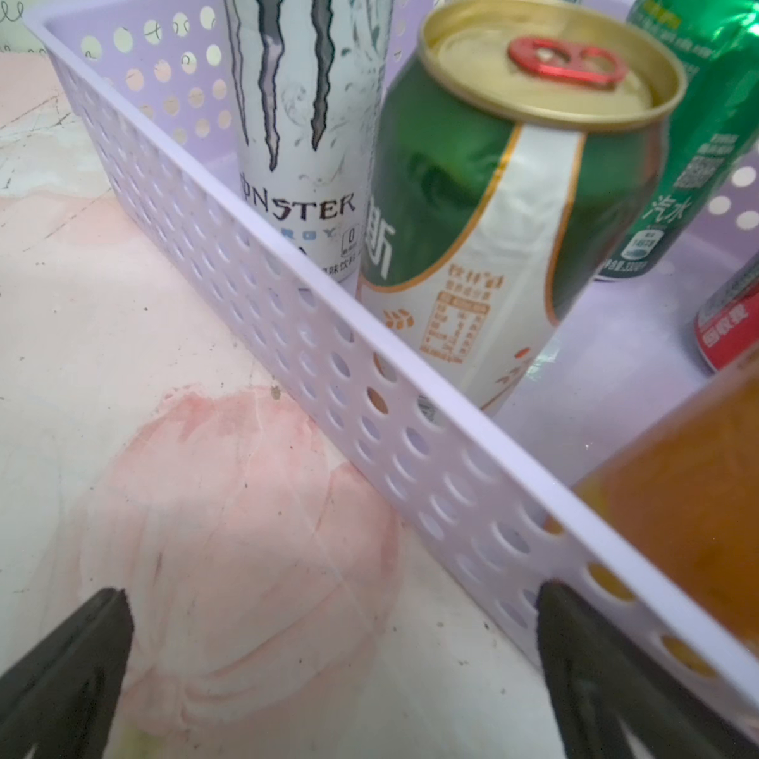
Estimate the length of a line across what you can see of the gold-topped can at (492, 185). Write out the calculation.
Physical size ≈ 6.1 cm
Edge pixels: (379, 128), (614, 247)
Size in pixels = √((614 - 379)² + (247 - 128)²) = 263 px
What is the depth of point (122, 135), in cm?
14.7
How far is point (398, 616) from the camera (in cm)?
13.5
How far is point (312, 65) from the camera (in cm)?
12.9
